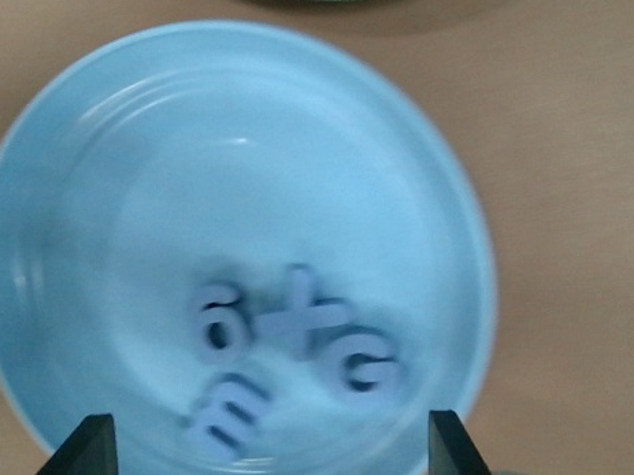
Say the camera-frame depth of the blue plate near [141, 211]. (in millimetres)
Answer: About 220 millimetres
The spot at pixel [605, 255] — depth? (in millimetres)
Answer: About 200 millimetres
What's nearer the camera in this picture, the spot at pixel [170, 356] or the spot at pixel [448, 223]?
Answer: The spot at pixel [448, 223]
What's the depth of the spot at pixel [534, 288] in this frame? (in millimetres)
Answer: About 206 millimetres
